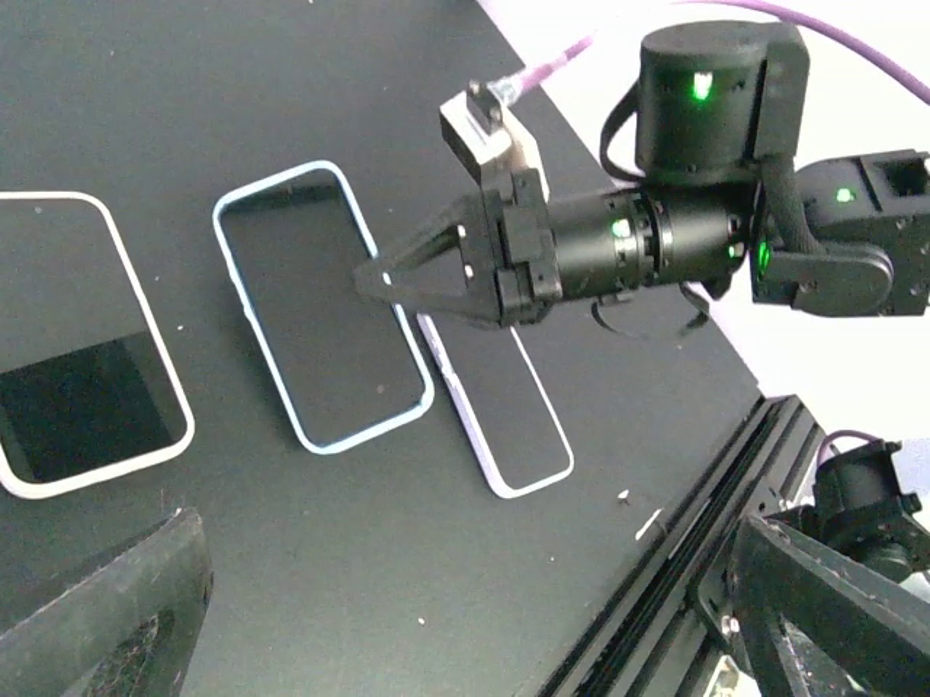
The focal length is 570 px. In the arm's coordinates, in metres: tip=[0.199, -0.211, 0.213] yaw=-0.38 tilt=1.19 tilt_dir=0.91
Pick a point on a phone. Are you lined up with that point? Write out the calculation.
Phone: pixel (95, 410)
Going straight down, the gripper lands at: (191, 683)
Error right in the picture ≈ -0.072 m
Error up in the picture ≈ 0.100 m
Picture right, in the arm's axes = (cos(yaw), sin(yaw)) = (cos(-0.38), sin(-0.38)) = (0.929, -0.371)
Picture up, in the arm's axes = (-sin(yaw), cos(yaw)) = (0.371, 0.929)
Move = error right × picture right + error up × picture up = -0.072 × (0.929, -0.371) + 0.100 × (0.371, 0.929) = (-0.030, 0.120) m
New position = tip + move = (0.199, -0.211) + (-0.030, 0.120) = (0.169, -0.091) m
Distance to move = √((-0.030)² + 0.120²) = 0.124 m
Lined up (within 0.02 m)? 0.124 ≥ 0.02, so no
